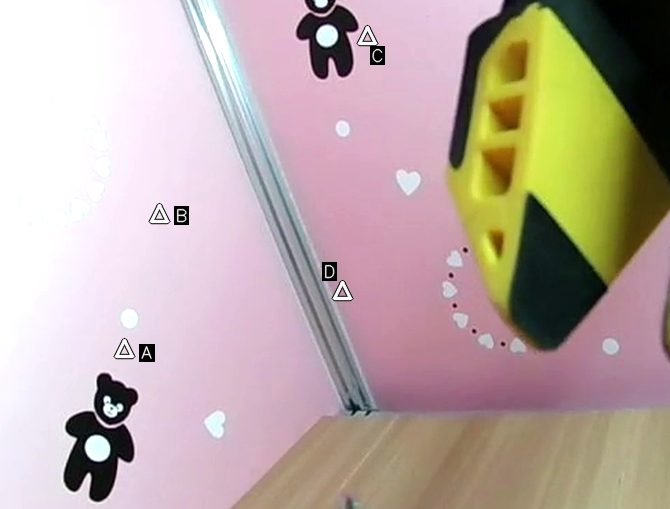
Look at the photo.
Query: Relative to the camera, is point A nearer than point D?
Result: yes
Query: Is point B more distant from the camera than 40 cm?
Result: yes
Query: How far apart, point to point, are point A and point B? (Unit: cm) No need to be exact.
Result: 18
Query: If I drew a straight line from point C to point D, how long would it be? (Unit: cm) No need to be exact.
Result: 38
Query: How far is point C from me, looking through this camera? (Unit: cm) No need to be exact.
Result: 71
